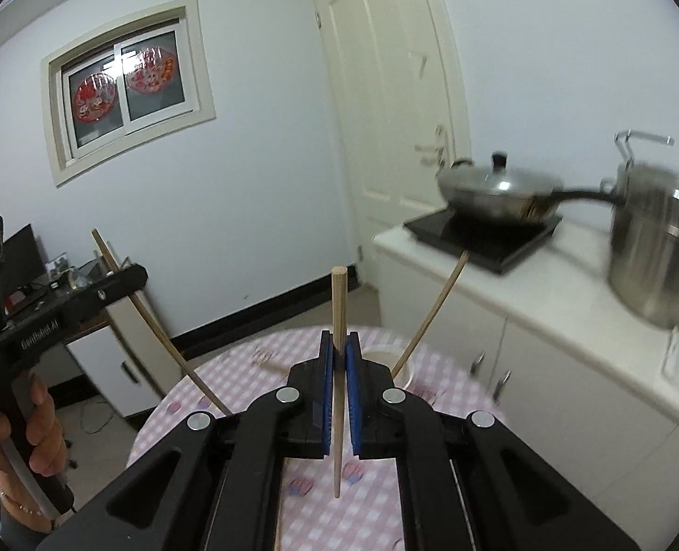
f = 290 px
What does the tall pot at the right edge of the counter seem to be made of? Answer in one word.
Metal
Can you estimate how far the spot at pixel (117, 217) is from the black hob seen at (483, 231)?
That's roughly 1.682 meters.
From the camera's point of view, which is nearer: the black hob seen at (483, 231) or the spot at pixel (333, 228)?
Pretty sure it's the black hob seen at (483, 231).
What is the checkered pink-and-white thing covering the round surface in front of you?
It is a tablecloth.
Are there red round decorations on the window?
Yes, there are red round decorations on the window panes.
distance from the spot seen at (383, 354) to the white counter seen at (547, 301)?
About 0.305 meters.
